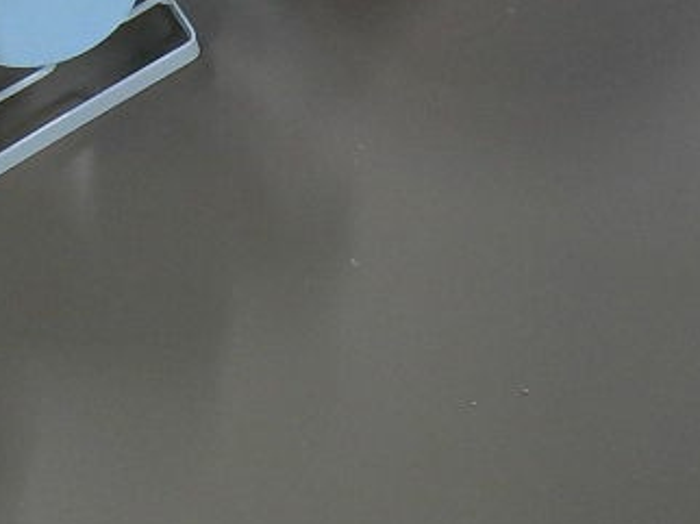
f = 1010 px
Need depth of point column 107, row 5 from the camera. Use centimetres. 36.0 cm
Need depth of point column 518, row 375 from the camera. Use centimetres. 41.7 cm
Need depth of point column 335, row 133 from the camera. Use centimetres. 44.5 cm
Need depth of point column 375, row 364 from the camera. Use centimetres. 41.7 cm
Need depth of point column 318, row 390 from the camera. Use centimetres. 41.4 cm
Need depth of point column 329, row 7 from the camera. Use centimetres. 46.1 cm
